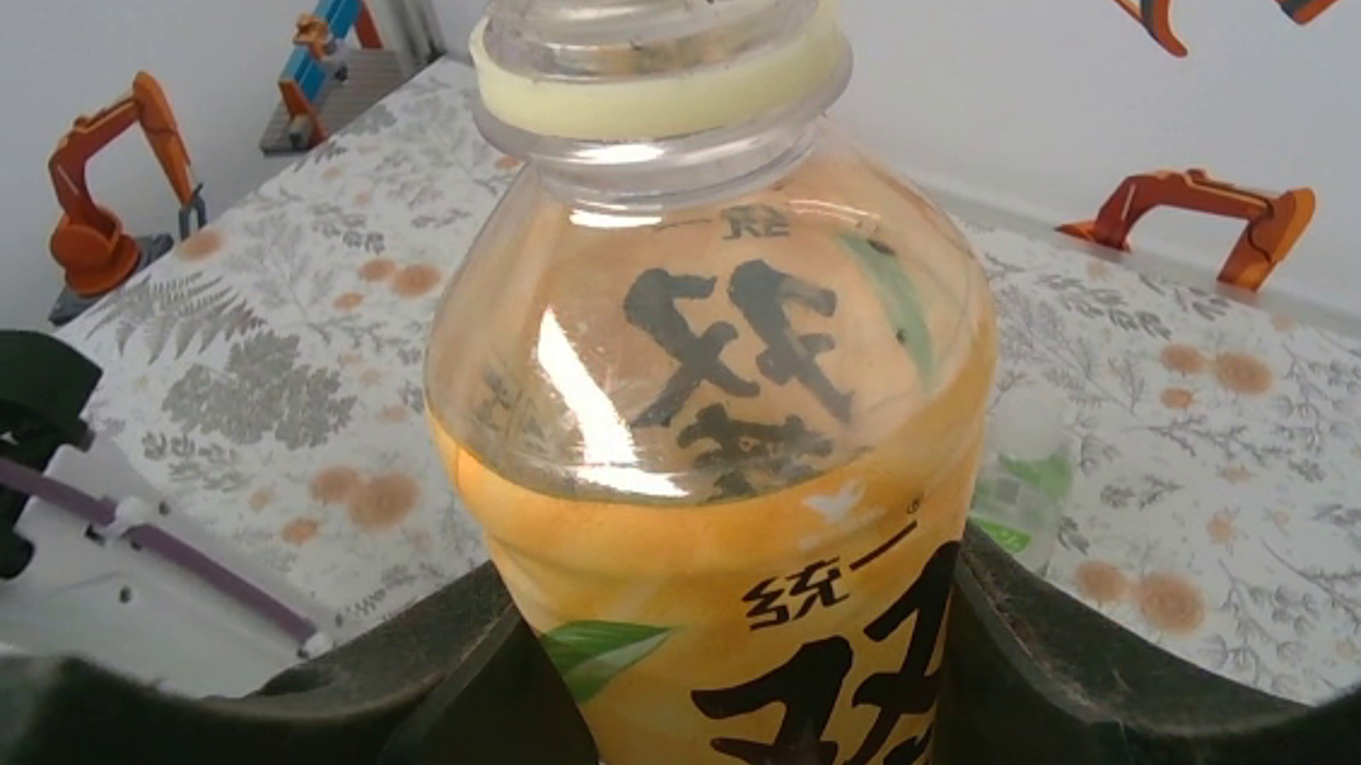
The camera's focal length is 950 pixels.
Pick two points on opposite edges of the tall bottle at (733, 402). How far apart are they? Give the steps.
Physical span ~ 5.1 cm
Opposite edges: (429, 375), (981, 424)
Span in pixels = sqrt((981 - 429)**2 + (424 - 375)**2) = 554 px
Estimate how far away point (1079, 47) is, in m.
0.695
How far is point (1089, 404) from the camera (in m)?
0.664
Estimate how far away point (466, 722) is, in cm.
7.0
